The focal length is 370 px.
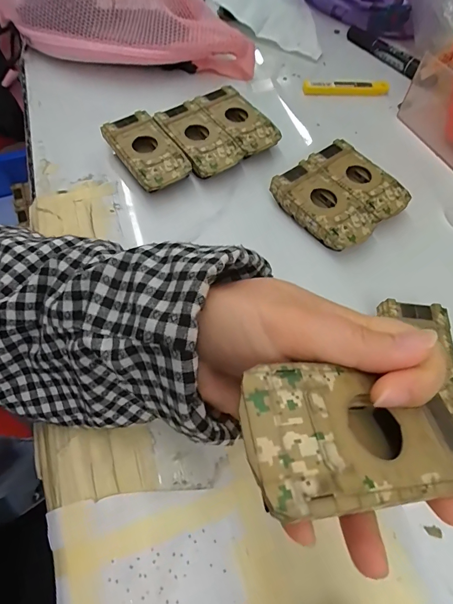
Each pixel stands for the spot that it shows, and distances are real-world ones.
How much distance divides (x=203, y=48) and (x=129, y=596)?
0.511m

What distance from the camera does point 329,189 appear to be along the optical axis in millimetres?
342

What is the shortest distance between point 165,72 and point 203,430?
436mm

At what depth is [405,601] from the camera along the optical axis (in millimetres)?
215

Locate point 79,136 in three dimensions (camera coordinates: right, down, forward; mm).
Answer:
(-156, -176, 392)

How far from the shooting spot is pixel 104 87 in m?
0.412

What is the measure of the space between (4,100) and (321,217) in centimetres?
70.9

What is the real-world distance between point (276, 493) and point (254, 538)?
14.6 cm

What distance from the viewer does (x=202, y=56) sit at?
436mm

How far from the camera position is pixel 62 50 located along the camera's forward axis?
42.0cm

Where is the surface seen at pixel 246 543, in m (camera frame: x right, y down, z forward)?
(0.012, 0.147, 0.224)

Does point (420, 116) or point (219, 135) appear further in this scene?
point (420, 116)

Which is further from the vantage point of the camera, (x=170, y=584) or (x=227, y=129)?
(x=227, y=129)

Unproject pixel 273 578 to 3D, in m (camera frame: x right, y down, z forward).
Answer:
(0.028, 0.163, 0.218)

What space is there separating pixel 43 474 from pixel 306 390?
203 mm

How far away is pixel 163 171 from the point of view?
1.123 feet

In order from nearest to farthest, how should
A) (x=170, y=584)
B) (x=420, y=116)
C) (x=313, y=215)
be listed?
(x=170, y=584) → (x=313, y=215) → (x=420, y=116)

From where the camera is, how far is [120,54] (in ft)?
1.368

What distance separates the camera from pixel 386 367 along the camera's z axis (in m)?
0.142

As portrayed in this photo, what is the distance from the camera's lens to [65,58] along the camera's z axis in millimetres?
428

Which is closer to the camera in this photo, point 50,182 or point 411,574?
point 411,574

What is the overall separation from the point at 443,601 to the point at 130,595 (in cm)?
18.2

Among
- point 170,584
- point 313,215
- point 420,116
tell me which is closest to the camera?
point 170,584
